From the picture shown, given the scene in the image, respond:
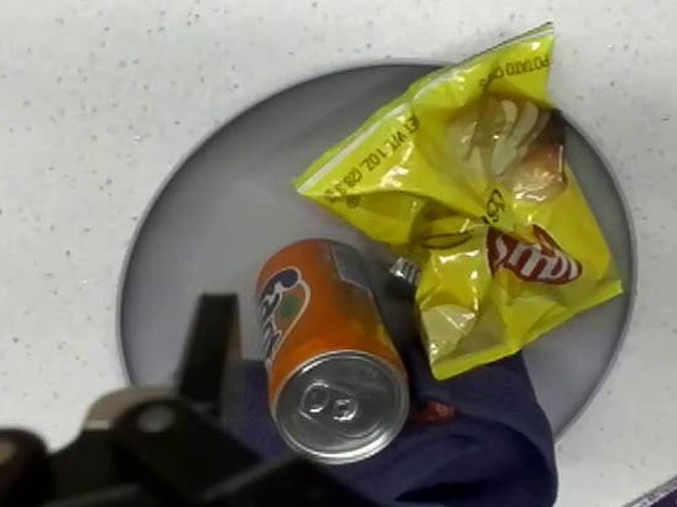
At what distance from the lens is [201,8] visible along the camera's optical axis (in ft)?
1.276

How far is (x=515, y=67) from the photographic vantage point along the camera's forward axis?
396mm

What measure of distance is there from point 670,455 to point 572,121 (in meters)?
0.241

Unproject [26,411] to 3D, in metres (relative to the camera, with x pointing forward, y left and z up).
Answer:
(0.461, 0.160, -0.081)

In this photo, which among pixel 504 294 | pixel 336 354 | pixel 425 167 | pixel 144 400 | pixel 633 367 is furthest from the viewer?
pixel 633 367

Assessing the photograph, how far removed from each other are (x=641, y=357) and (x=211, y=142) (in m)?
0.277

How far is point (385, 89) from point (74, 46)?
139mm

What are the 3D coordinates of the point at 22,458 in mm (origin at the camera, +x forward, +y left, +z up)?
(105, 37, -24)

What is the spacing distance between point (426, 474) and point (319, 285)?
0.321 feet

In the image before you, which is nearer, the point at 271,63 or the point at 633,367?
the point at 271,63

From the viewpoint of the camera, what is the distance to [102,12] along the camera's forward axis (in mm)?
383

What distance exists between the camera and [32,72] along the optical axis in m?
0.388

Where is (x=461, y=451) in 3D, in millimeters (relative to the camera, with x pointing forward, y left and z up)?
(403, -54, -88)

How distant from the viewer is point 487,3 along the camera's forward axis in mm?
411

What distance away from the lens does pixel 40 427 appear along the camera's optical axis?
466 mm

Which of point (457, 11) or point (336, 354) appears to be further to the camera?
point (457, 11)

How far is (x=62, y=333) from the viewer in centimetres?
44.5

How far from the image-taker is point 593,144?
1.423 ft

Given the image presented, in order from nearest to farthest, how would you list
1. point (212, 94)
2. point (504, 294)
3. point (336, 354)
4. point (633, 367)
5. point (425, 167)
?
1. point (336, 354)
2. point (425, 167)
3. point (212, 94)
4. point (504, 294)
5. point (633, 367)

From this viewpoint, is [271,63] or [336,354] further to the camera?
[271,63]

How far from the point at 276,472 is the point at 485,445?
1.055ft

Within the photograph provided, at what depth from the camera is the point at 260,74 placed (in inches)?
15.99

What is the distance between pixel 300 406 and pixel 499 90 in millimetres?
164
